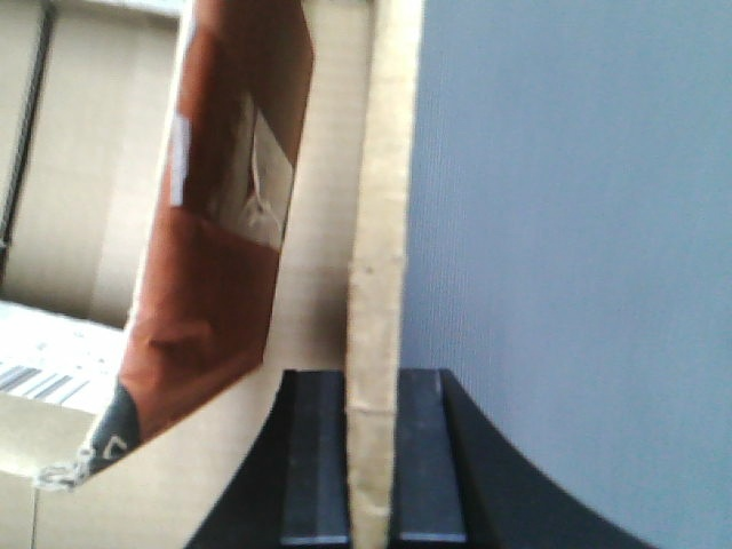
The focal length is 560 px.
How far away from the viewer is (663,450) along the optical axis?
1.125 feet

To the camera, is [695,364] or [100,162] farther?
[695,364]

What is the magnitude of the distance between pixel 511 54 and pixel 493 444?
331 mm

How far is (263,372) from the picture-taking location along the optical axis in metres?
0.248

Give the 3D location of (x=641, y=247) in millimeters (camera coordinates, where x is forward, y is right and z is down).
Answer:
(356, 173, -6)

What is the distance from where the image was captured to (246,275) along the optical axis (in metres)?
0.186

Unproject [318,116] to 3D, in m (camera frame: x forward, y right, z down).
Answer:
(0.268, -0.022, -0.067)

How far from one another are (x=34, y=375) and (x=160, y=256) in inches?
3.68

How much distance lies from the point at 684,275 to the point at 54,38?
0.371 metres

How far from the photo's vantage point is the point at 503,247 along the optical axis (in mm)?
354

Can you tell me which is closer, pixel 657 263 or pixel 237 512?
pixel 237 512

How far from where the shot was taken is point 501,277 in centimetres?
35.2

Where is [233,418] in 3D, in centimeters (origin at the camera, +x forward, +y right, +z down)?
(24.6, -5.7, 7.0)

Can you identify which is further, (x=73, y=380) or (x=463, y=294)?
(x=463, y=294)

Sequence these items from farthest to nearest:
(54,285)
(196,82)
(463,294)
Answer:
(463,294)
(54,285)
(196,82)

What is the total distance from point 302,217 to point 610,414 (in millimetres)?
227

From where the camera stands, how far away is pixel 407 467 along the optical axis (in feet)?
0.276

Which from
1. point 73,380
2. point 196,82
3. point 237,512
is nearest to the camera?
point 237,512

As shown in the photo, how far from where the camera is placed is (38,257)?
0.821 feet

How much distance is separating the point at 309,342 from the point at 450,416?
0.167 meters

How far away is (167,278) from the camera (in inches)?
4.95

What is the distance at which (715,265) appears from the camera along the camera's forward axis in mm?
357

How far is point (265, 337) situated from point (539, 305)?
18.6cm
